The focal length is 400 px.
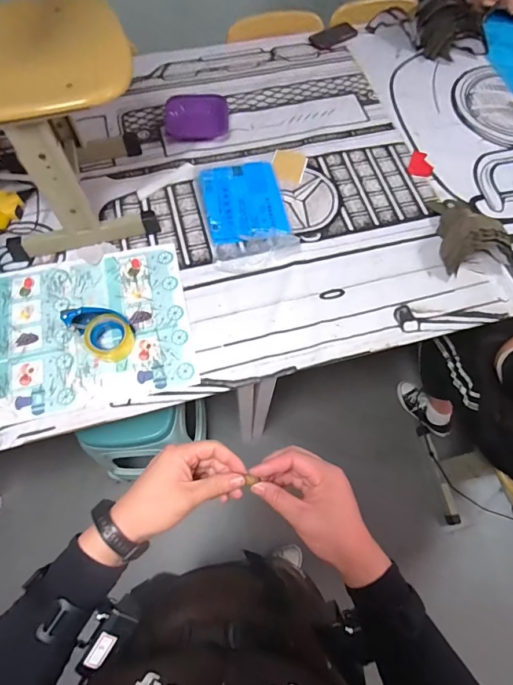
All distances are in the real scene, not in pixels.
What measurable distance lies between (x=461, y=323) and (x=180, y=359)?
69.3 centimetres

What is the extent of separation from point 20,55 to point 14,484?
1.657 meters

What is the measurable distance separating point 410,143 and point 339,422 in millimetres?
1037

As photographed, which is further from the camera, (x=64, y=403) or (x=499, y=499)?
(x=499, y=499)

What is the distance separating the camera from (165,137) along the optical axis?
1253 millimetres

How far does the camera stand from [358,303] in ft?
3.353

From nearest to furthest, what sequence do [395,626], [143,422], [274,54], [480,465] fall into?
1. [395,626]
2. [143,422]
3. [480,465]
4. [274,54]

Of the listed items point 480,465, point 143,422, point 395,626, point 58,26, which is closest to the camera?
point 395,626

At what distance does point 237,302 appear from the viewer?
1001mm

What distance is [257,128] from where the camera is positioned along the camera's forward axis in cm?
130.3

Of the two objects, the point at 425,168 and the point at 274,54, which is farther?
the point at 274,54

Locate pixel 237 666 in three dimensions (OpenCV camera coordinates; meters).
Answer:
(-0.018, 0.315, 0.392)

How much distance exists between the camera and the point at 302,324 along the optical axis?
3.273 ft

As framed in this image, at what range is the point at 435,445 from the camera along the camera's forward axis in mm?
1609

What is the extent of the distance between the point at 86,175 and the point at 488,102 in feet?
4.373

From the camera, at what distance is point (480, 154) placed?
123.8cm

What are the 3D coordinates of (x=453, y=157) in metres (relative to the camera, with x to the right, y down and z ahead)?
(0.603, -0.566, 1.237)

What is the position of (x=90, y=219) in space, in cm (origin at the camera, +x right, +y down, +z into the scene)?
(-42.2, -31.0, 102.1)

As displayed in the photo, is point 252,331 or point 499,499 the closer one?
point 252,331

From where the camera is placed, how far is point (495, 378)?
102.5cm

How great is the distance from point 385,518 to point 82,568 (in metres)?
1.509

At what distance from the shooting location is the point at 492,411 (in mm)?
1056

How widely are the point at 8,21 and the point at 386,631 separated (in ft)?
4.162
